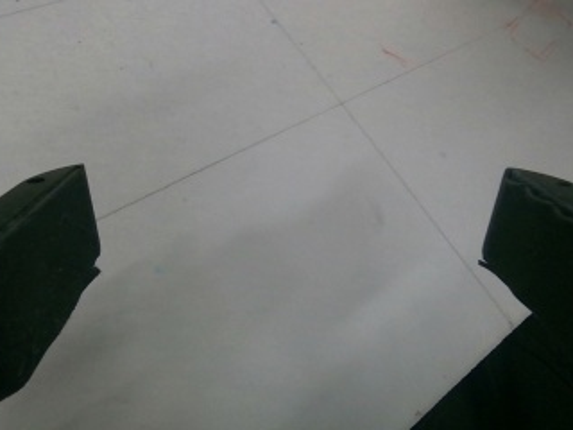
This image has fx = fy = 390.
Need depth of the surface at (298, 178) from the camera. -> 14.6 cm
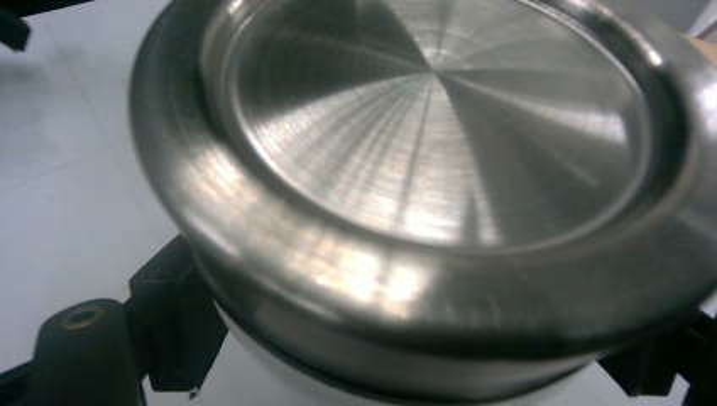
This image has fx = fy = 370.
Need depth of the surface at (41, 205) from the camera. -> 21.9 cm
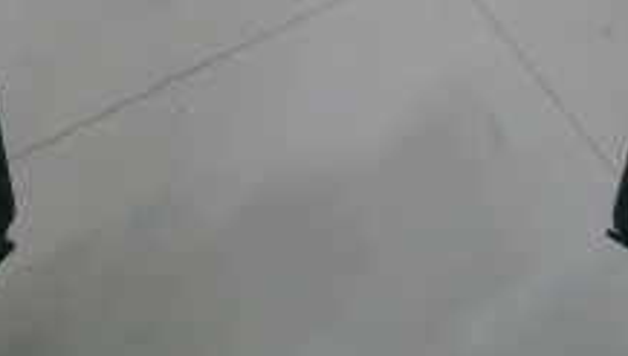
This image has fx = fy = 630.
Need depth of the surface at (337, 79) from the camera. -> 14.3 cm
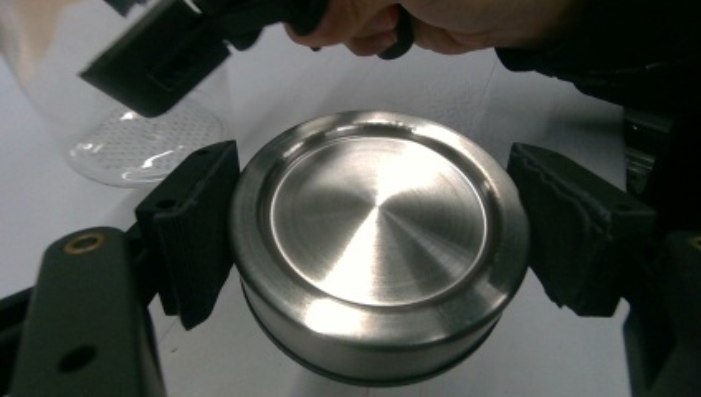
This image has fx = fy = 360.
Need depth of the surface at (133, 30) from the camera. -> 10.4 cm
